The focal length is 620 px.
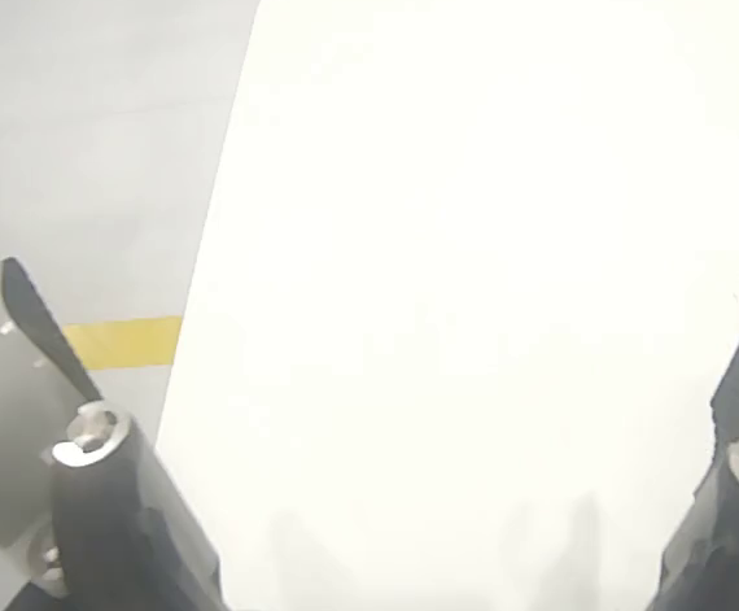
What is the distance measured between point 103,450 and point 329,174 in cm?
33.4

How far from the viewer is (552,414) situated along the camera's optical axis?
282 millimetres

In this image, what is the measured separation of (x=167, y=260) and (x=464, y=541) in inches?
47.95

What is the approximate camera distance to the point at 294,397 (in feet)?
1.059

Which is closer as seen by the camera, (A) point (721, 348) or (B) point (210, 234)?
(A) point (721, 348)

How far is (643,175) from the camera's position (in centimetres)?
33.8

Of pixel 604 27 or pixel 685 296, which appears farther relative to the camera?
pixel 604 27

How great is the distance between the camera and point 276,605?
0.893ft

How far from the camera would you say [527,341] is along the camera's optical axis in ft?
1.000

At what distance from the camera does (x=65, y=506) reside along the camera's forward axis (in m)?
0.079

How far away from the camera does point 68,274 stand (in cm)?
142.4

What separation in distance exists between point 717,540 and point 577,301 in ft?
0.807

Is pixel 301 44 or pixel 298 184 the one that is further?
pixel 301 44

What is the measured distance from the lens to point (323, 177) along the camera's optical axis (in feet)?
1.316

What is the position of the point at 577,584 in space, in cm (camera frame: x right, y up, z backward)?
(8.3, -11.1, -24.5)

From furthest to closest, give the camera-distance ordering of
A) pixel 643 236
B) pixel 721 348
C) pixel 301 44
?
pixel 301 44 → pixel 643 236 → pixel 721 348

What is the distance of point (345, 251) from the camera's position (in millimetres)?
364

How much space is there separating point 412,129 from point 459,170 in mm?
52

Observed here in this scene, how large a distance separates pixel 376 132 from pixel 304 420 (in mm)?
199

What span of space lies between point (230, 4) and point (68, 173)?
0.685 metres

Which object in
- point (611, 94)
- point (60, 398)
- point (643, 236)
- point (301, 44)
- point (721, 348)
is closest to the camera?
point (60, 398)

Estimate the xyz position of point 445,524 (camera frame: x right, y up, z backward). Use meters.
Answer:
(0.033, -0.094, -0.271)

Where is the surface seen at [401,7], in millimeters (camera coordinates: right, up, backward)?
(24, 235, -476)
